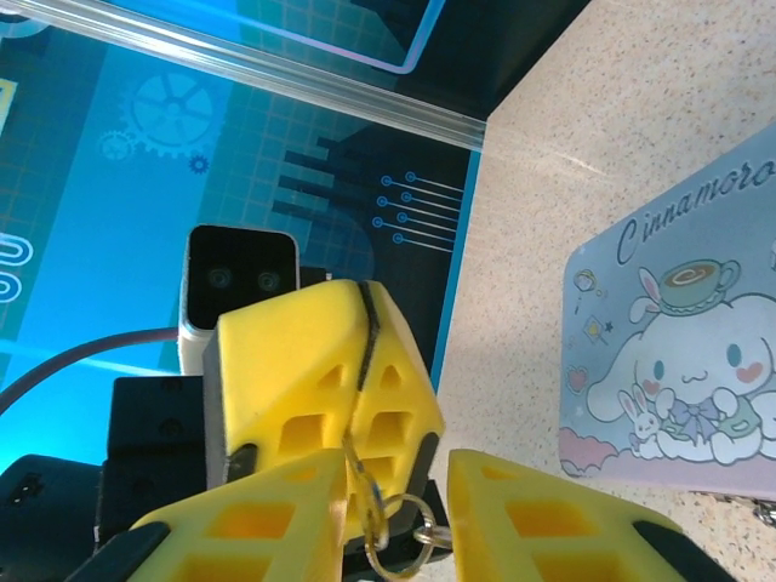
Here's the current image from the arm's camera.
[INFO] claw alignment to the key located at column 372, row 507: left by 0.5 centimeters, down by 2.3 centimeters
[INFO] side shift to align with the pale blue tin located at column 679, row 364: right by 11.4 centimeters
